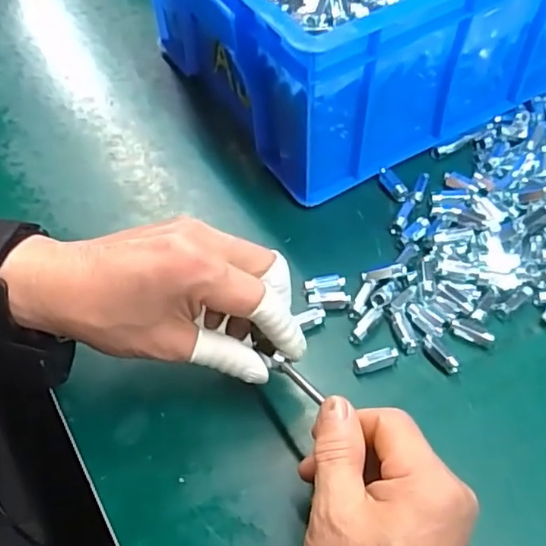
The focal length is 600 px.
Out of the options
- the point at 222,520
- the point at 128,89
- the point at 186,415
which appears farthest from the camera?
the point at 128,89

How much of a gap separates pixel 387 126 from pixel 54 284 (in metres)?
0.270

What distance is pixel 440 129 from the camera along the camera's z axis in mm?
500

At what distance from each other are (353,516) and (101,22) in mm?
555

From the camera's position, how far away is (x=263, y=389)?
0.374 m

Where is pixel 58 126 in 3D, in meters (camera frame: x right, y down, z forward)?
(-0.182, -0.115, 0.542)

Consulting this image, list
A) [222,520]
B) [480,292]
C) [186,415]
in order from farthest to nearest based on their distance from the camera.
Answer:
[480,292] > [186,415] > [222,520]

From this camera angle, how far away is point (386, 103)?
17.85 inches

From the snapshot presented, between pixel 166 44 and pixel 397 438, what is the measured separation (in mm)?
453

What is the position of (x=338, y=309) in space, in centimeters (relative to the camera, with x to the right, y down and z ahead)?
(4.2, 2.9, 40.5)

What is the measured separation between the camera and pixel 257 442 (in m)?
0.354

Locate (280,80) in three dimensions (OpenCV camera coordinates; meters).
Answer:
(0.004, -0.122, 0.439)

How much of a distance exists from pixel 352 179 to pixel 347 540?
0.973 feet

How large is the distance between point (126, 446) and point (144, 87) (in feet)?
1.144

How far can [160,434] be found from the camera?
356 millimetres

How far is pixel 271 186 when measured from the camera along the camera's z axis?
1.587 ft

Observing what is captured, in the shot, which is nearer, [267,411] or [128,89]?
[267,411]

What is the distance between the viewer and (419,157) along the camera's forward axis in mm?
498

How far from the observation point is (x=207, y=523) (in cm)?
32.0

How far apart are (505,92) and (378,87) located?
0.474ft

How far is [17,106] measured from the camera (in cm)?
56.1

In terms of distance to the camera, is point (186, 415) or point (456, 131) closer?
point (186, 415)
